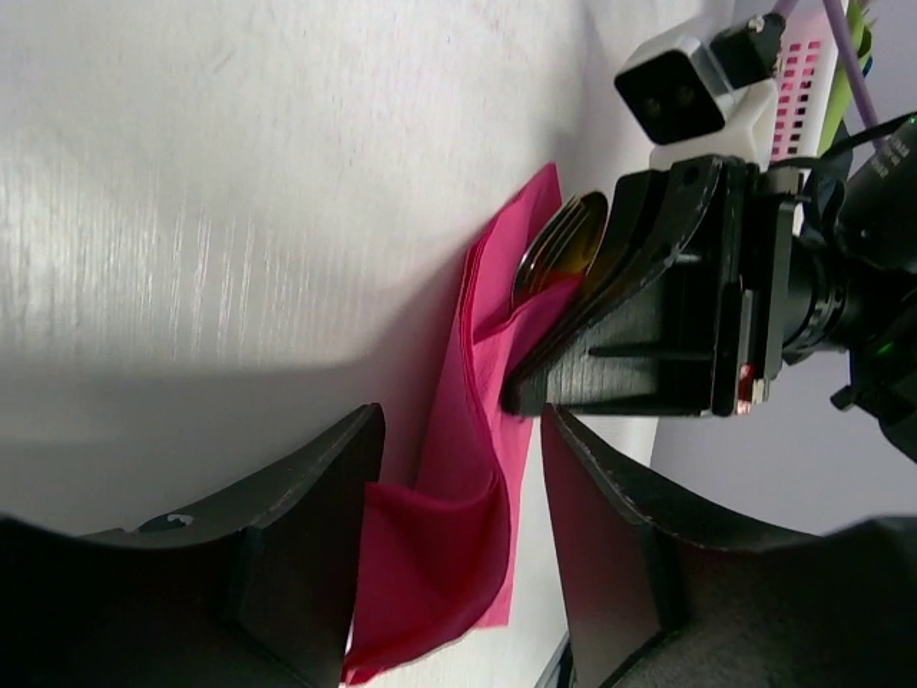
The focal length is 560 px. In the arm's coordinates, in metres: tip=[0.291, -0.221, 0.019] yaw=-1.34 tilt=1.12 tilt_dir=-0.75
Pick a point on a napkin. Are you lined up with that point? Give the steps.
Napkin: pixel (437, 545)
Going straight down, the gripper lands at: (373, 396)
Offset right in the picture ≈ -0.012 m (measured in the arm's xy plane; from this camera angle, the point appears right of the landing spot)
Offset up in the picture ≈ -0.032 m
Picture right, in the arm's axes = (cos(yaw), sin(yaw)) = (cos(-1.34), sin(-1.34)) = (0.229, -0.973)
Picture up, in the arm's axes = (-sin(yaw), cos(yaw)) = (0.973, 0.229)
Move = offset right * picture right + offset up * picture up = -0.012 * (0.229, -0.973) + (-0.032) * (0.973, 0.229) = (-0.034, 0.004) m
New position = tip + move = (0.291, -0.221) + (-0.034, 0.004) = (0.257, -0.217) m
Distance to move = sqrt((-0.034)^2 + 0.004^2) = 0.034 m
Lined up (within 0.02 m)? 0.034 >= 0.02, so no
